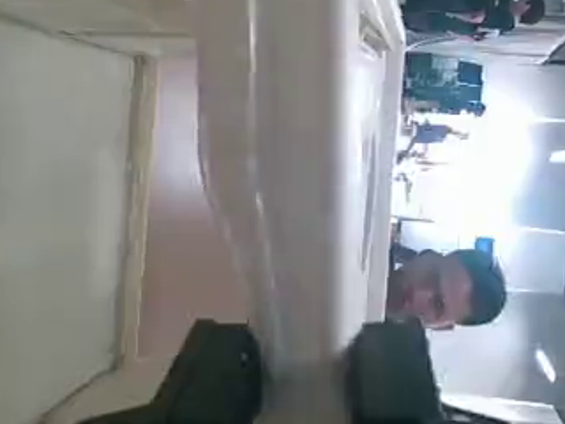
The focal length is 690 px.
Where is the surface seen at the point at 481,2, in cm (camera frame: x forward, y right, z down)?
(495.6, 151.3, -159.2)

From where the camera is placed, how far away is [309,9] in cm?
10.9

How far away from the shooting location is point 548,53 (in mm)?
6063

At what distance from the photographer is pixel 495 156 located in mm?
6408

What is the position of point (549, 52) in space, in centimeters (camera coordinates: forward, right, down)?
(603.7, 249.2, -148.2)

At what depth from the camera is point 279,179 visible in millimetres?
118

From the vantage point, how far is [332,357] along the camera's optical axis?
5.09 inches

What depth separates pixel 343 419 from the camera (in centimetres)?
13.2

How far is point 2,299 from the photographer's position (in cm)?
40.7

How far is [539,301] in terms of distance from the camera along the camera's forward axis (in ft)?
21.344

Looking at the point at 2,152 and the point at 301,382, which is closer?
the point at 301,382

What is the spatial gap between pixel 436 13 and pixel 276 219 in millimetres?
5271

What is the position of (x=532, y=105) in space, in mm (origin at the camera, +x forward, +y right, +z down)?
(6273, 2392, -1016)

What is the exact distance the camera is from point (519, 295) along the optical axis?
257.19 inches

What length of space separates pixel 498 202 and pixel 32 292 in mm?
6434

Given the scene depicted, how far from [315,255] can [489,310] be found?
5.111 feet

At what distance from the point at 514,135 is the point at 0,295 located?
6445 mm

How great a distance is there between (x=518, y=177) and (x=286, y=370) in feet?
21.866

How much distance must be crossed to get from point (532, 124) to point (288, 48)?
6.676m
